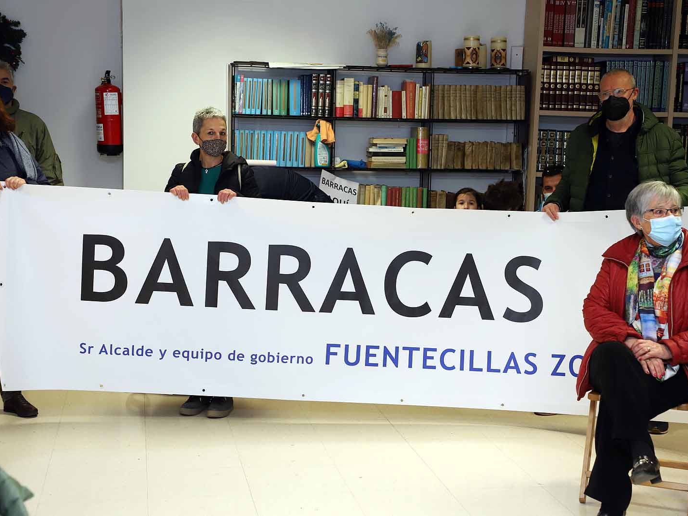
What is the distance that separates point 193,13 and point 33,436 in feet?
13.5

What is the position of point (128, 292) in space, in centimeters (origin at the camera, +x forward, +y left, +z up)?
(341, 96, -15)

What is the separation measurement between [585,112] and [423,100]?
4.34ft

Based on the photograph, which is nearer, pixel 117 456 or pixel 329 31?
pixel 117 456

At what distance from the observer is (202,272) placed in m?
3.41

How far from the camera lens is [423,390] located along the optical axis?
3.43m

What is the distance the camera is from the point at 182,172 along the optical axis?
379cm

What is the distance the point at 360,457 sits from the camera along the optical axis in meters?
3.12

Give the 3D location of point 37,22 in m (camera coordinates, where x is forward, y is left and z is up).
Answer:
(6.36, 2.54, 1.95)

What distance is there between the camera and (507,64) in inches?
258

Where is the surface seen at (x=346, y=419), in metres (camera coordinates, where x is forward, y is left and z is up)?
(3.66, -0.01, -0.77)

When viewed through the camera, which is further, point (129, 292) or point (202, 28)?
point (202, 28)

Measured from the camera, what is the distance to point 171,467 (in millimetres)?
2945

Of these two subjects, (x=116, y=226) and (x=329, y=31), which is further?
(x=329, y=31)

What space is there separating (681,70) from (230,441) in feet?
16.2

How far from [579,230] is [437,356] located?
85 centimetres

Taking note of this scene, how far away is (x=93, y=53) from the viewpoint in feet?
21.1

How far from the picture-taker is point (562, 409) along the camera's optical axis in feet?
11.2

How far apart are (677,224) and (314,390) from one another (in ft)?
5.54

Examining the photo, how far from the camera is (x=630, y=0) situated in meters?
6.21

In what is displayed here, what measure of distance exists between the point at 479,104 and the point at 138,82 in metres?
2.82
